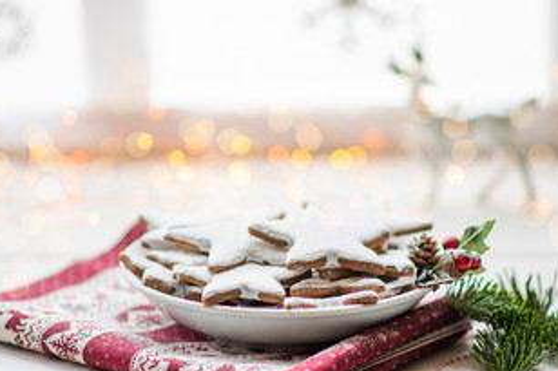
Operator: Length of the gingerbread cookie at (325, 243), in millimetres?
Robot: 87 mm
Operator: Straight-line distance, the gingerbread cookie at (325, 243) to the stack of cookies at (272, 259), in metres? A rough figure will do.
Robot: 0.04 m
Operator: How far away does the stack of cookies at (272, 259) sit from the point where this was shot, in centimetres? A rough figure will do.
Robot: 80 cm
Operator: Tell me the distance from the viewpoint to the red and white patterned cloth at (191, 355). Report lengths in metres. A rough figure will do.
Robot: 0.79 m
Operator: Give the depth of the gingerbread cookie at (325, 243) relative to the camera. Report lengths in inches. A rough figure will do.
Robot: 31 in
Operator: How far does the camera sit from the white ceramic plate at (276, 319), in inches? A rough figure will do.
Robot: 30 in
